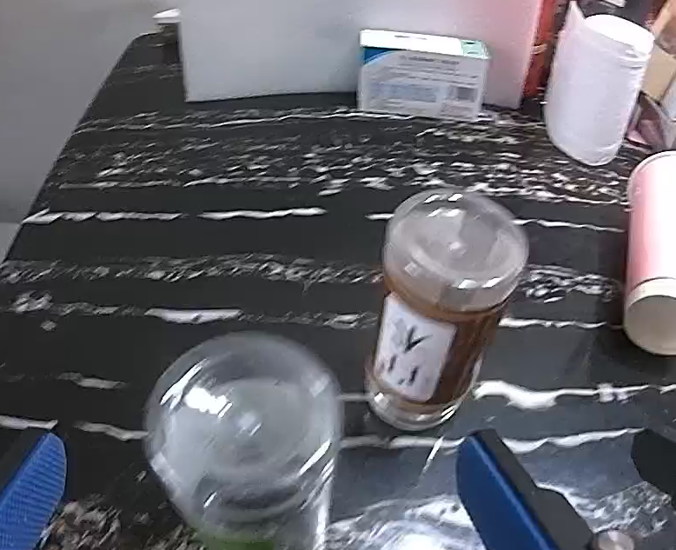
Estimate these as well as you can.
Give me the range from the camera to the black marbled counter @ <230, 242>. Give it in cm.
Its depth is about 38.8 centimeters.
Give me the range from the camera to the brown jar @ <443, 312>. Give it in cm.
Its depth is about 21.6 centimeters.
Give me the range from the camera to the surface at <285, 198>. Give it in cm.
Its depth is about 42.6 centimeters.
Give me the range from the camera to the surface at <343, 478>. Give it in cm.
Its depth is about 27.2 centimeters.
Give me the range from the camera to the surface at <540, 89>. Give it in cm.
Its depth is about 56.9 centimeters.
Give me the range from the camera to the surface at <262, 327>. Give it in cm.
Its depth is about 33.8 centimeters.
